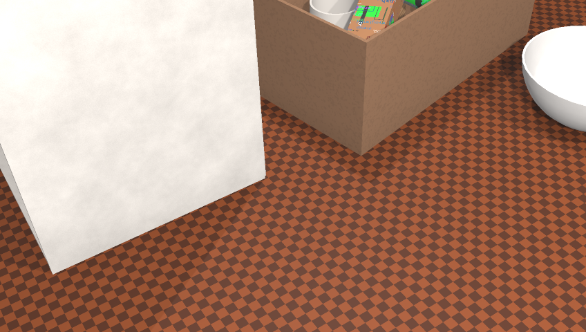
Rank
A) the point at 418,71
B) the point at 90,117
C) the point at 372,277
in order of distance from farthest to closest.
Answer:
the point at 418,71, the point at 372,277, the point at 90,117

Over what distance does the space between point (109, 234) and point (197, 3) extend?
0.927 ft

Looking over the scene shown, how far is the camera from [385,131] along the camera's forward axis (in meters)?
0.928

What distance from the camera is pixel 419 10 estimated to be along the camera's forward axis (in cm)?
84.8

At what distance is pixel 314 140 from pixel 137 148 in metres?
0.274

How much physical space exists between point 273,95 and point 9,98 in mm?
424

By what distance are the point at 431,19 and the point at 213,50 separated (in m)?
0.302

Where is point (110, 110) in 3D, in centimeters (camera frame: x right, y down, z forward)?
(-18.1, -5.5, 69.9)

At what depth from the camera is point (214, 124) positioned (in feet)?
2.584

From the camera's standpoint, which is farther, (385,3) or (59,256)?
(385,3)

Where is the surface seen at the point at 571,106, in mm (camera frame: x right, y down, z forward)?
(341, -73, 865)

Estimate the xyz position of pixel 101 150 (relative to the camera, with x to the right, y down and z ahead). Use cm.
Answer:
(-19.6, -1.6, 72.1)

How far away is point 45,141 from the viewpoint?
2.227ft

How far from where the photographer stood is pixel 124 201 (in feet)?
2.552

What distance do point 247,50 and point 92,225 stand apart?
10.04 inches

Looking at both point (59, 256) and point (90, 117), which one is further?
point (59, 256)

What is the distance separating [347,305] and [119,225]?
270mm

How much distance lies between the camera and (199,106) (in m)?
0.761

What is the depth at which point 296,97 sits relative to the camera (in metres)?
0.951

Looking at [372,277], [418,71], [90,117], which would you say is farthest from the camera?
[418,71]

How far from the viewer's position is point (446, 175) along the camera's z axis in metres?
0.880

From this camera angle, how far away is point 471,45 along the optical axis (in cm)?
99.4
